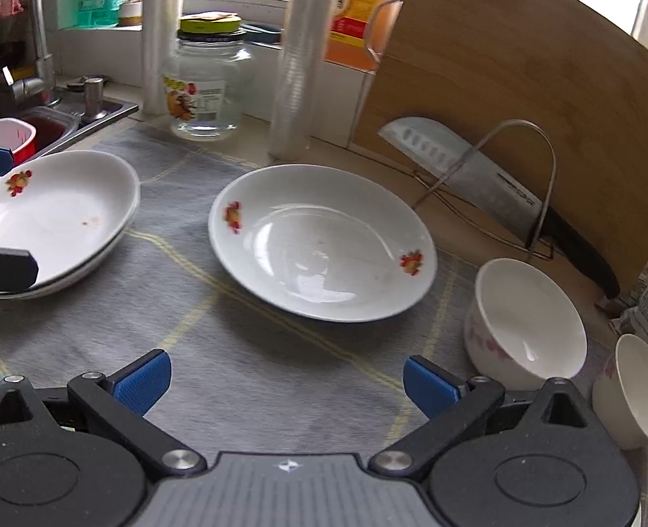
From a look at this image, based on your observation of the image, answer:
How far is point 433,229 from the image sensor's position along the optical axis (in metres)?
0.365

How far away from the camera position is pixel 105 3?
17.56 inches

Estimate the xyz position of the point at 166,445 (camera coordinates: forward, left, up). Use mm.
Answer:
(57, 29, -34)

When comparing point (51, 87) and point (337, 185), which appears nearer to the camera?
point (337, 185)

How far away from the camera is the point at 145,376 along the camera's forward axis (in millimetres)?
106

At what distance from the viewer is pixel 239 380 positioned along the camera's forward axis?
212 mm

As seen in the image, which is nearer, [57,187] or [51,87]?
[57,187]

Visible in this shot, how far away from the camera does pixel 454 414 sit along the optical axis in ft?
0.248

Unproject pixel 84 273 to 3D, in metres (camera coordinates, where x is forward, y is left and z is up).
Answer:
(0.207, 0.164, -0.006)

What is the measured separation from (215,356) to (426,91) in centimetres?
29.3

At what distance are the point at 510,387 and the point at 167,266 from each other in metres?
0.267

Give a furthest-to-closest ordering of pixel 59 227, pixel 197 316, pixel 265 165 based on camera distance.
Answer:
pixel 265 165, pixel 59 227, pixel 197 316

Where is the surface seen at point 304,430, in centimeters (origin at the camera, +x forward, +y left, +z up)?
(19.9, 1.0, -10.0)

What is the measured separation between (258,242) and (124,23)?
53.7 cm

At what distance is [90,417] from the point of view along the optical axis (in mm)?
67

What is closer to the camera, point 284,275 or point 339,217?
point 284,275

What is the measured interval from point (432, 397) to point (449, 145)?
26.5 centimetres

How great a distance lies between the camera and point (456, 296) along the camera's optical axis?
1.004ft

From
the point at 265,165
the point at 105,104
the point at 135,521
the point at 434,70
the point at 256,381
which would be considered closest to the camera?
the point at 135,521

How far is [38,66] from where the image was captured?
0.385 metres

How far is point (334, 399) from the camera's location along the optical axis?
0.218 meters

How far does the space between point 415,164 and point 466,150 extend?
55mm

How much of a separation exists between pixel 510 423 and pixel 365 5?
16.66 inches
